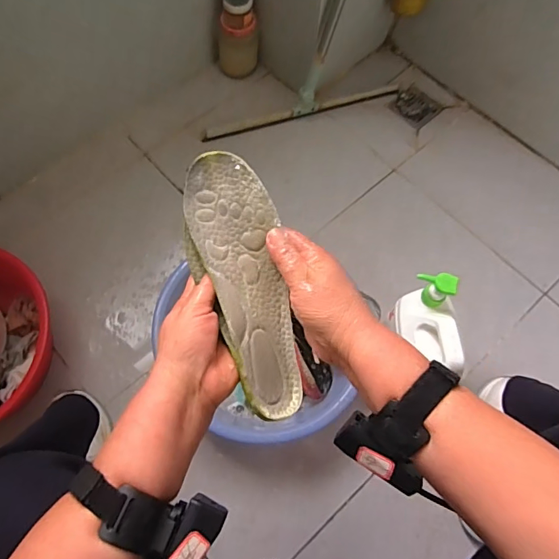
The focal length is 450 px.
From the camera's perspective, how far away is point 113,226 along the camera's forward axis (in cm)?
94.7

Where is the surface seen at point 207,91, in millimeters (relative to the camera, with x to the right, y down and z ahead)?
(-173, -445, 1068)

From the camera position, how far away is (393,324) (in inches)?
29.64

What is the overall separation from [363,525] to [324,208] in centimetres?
60.6

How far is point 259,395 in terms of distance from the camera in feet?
1.21

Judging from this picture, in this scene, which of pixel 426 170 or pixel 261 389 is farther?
pixel 426 170

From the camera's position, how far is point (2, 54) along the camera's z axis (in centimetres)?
75.1

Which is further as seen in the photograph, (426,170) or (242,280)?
(426,170)

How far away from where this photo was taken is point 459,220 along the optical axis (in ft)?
3.30

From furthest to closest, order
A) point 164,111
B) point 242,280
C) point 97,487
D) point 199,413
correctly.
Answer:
point 164,111, point 242,280, point 199,413, point 97,487

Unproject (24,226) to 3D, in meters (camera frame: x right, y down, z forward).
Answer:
(-0.535, -0.112, 0.915)

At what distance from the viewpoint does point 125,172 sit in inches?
38.71

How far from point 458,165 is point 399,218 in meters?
0.20

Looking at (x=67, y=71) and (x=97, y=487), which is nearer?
(x=97, y=487)

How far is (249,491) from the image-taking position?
0.77m

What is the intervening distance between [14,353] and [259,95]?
779 millimetres

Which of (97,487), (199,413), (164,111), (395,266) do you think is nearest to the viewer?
(97,487)

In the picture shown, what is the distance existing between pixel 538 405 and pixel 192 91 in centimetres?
91.9

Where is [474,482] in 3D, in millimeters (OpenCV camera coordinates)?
(121, 127, 294)

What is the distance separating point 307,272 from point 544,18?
2.881 feet

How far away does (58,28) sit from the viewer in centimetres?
78.1

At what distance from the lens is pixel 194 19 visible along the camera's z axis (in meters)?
0.97

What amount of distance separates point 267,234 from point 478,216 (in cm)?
76.4
